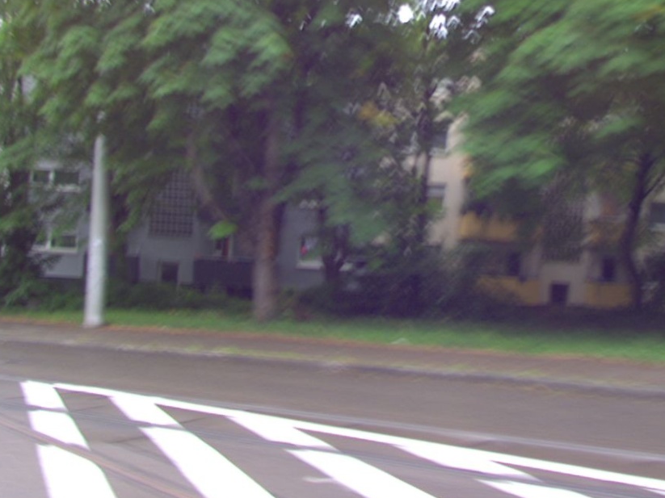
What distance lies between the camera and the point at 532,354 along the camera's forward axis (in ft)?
49.0

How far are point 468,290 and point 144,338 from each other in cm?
1359

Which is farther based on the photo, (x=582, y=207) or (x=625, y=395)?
(x=582, y=207)

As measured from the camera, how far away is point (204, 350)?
55.6 feet

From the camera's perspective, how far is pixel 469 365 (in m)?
13.6

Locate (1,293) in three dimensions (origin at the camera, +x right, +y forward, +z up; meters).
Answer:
(-11.29, 28.80, -1.49)

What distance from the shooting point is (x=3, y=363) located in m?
15.4

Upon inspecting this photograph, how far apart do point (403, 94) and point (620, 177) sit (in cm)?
1397

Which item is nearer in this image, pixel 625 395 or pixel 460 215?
pixel 625 395

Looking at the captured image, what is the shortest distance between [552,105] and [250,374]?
6783mm

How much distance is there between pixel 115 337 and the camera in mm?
21011

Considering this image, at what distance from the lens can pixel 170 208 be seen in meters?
37.3

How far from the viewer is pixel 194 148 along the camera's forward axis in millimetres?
20406

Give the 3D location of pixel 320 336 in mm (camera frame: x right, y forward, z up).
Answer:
(-241, 18786, -1972)

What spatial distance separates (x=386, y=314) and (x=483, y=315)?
321 centimetres

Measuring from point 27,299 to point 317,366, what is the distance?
17242 millimetres

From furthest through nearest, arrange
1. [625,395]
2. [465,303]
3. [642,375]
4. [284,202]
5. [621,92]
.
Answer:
[465,303] > [284,202] > [621,92] > [642,375] > [625,395]

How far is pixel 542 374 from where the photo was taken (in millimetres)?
12043

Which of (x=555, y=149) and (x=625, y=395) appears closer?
(x=625, y=395)

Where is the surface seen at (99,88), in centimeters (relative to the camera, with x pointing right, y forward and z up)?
(-488, 1760, 330)

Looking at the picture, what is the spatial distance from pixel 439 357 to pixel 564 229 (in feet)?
37.3

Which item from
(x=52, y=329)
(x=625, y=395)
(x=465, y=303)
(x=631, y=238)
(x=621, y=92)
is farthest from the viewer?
(x=631, y=238)

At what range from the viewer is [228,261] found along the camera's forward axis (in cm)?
3880
